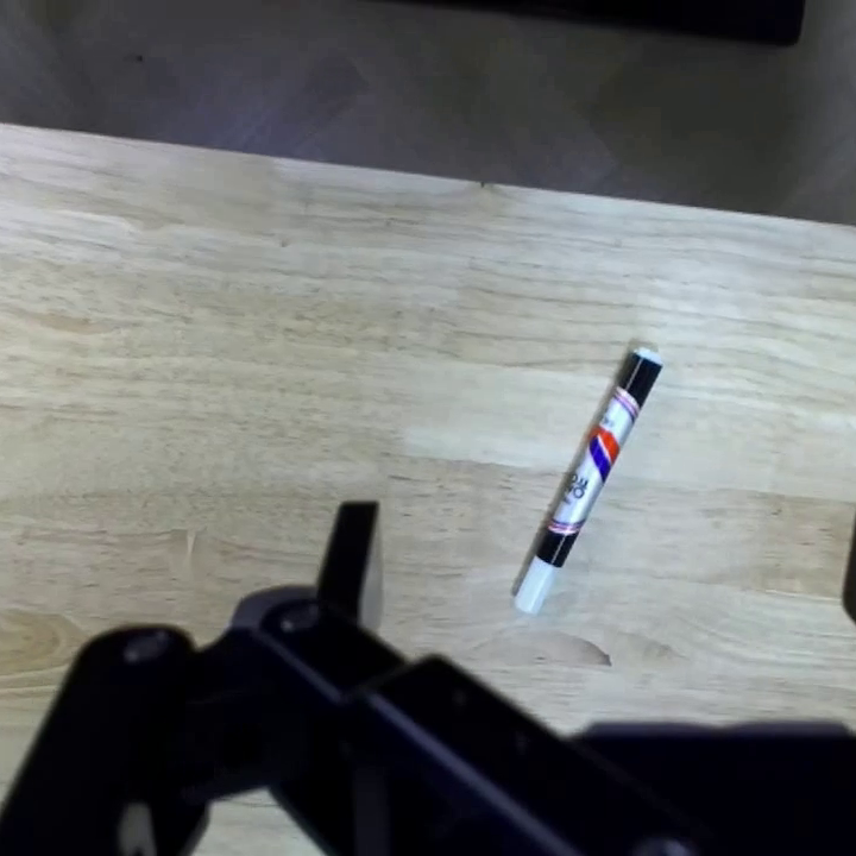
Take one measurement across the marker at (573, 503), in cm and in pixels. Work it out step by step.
True span ≈ 14.5 cm
Opposite edges: (520, 610), (651, 349)
Apparent span = √((651 - 520)² + (610 - 349)²) = 292 px
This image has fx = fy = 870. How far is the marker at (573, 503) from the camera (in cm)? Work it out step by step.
Distance from the camera = focal length × true span / apparent span = 870 × 14.5 / 292 = 43.2 cm
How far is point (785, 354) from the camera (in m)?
0.44
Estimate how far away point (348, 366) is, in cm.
43.3
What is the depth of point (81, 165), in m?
0.41
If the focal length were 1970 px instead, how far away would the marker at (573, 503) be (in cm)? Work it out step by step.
Distance from the camera = focal length × true span / apparent span = 1970 × 14.5 / 292 = 97.8 cm
